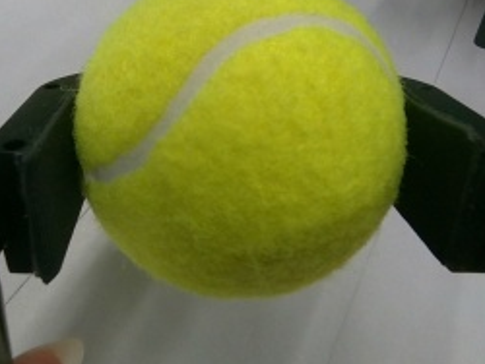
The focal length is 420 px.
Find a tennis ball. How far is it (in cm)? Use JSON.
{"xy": [241, 121], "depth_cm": 6.6}
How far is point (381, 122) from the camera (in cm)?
7.4
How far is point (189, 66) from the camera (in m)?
0.069
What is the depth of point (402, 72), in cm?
21.2
